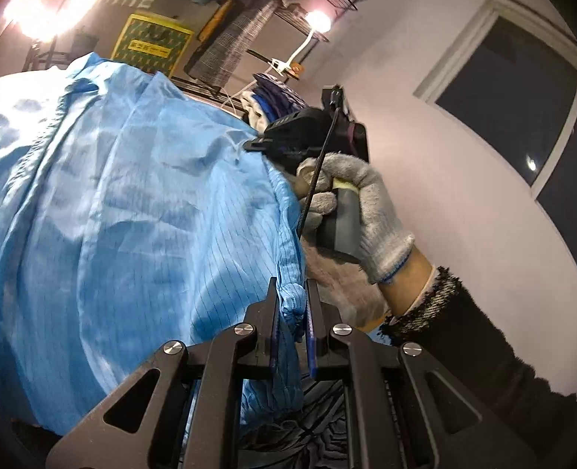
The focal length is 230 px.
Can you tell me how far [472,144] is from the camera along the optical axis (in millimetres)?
772

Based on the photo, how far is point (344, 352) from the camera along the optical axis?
71 mm

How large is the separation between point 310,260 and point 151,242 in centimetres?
18.3

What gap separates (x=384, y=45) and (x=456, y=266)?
1.447 m

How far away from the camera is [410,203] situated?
101.5 cm

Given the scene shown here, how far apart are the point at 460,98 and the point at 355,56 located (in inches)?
31.70

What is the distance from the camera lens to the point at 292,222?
14.7 centimetres

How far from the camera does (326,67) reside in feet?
4.417

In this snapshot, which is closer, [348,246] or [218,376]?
[218,376]

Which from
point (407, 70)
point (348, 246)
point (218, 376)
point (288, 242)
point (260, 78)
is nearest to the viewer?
point (218, 376)

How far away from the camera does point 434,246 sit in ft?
3.031

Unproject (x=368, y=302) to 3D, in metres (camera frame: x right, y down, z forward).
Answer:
(0.108, 0.092, 0.288)

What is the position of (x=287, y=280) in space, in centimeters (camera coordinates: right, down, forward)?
(-0.1, 2.5, 12.1)

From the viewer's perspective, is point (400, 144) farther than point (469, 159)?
Yes

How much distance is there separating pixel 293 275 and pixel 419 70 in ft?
4.879

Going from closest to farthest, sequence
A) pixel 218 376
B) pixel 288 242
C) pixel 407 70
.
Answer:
1. pixel 218 376
2. pixel 288 242
3. pixel 407 70

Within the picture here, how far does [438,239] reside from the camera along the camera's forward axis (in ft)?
2.990

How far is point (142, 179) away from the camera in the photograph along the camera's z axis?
193 millimetres

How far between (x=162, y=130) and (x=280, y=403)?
1.124 ft

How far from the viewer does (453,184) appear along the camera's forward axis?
2.808 feet

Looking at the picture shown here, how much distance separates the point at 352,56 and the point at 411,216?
3.894ft

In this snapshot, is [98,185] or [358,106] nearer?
[98,185]

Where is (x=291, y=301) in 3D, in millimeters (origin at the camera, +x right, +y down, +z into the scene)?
(2, 33, 109)
